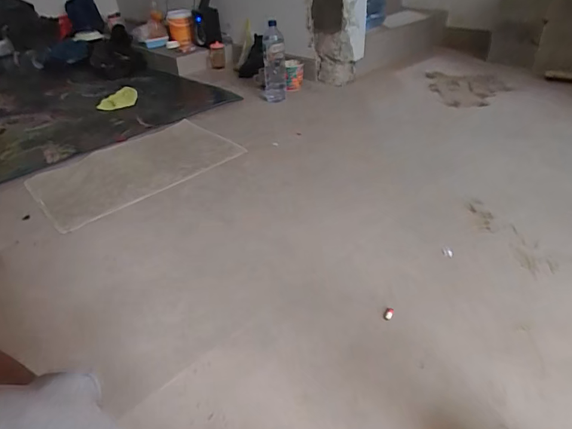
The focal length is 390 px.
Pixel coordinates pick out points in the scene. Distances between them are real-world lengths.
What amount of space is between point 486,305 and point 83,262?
0.815 meters

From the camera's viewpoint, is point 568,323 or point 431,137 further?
point 431,137

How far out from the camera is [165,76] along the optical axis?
211.2cm

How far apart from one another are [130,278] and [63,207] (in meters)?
0.436

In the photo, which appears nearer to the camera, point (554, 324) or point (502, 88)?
point (554, 324)

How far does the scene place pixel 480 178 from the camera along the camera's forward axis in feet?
3.296

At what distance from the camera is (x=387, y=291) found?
75.1cm

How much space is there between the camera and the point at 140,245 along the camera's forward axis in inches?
35.68

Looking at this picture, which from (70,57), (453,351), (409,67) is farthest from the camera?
(70,57)

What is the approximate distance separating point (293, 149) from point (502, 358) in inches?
35.10

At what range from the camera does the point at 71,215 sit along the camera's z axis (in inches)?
41.66

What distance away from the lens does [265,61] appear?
5.141 ft

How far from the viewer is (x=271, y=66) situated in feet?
5.067

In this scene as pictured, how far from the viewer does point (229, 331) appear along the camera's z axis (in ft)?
2.306

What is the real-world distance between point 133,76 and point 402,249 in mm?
1742

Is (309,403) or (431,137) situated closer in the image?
(309,403)

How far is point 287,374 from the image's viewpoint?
2.047ft

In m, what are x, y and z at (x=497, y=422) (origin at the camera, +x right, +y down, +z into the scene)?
(0.286, 0.281, 0.555)

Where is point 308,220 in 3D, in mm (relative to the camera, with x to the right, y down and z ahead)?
(52, 13, 940)

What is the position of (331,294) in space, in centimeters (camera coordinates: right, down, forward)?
(8.3, 14.6, 73.5)

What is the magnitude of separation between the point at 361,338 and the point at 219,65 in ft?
5.868

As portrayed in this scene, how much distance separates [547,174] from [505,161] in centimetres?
10.2

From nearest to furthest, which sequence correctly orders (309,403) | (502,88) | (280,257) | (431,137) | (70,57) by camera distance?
1. (309,403)
2. (280,257)
3. (431,137)
4. (502,88)
5. (70,57)
